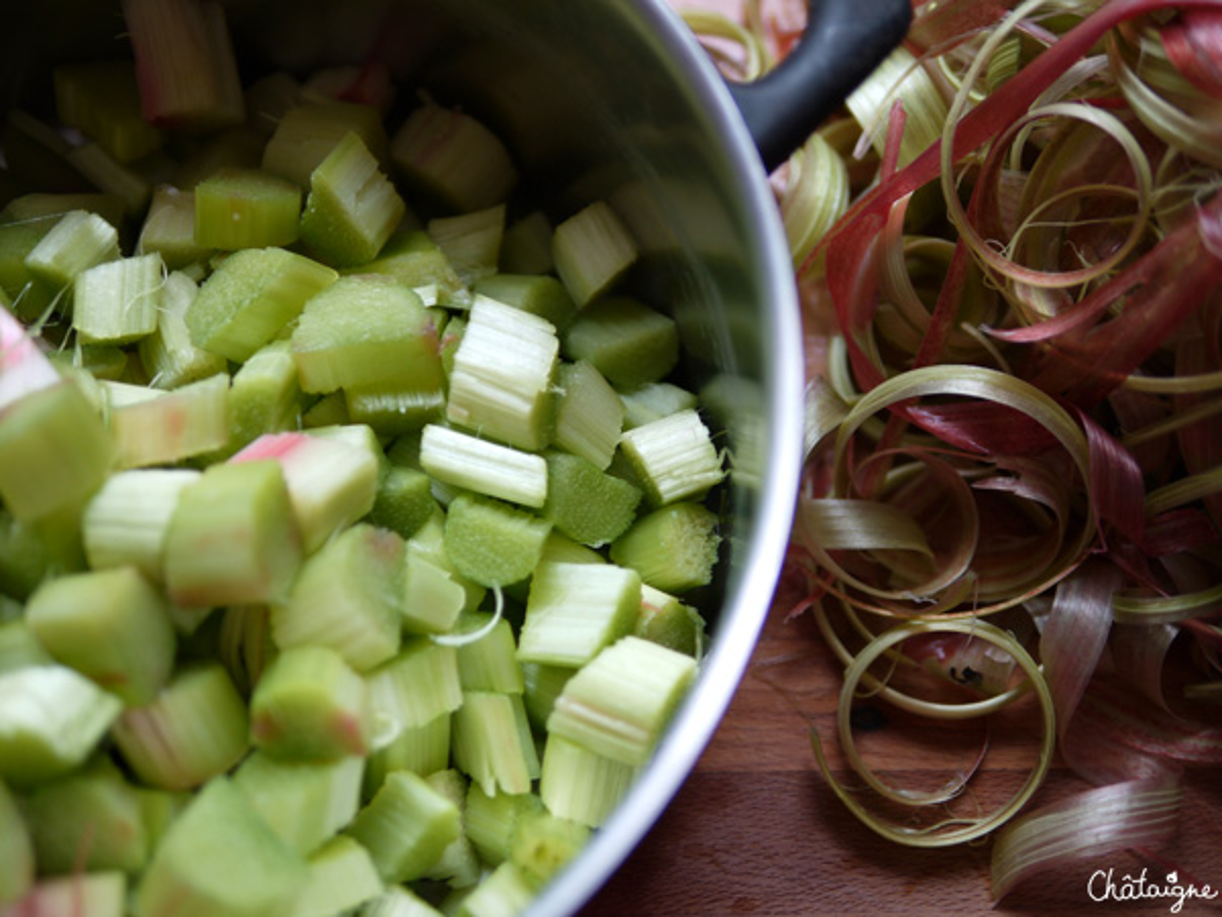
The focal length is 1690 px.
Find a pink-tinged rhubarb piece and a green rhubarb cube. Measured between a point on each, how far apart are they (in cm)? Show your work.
Pink-tinged rhubarb piece: pixel (320, 481), depth ≈ 25.8 cm
Green rhubarb cube: pixel (367, 337), depth ≈ 27.6 cm
Difference across the image ≈ 2.4 cm
Depth difference = 27.6 - 25.8 = 1.8 cm
Total distance = √(difference across the image² + depth difference²) = √(2.4² + 1.8²) = 3.0 cm
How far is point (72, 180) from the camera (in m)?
0.313
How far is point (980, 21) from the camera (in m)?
0.317
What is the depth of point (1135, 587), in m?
0.317
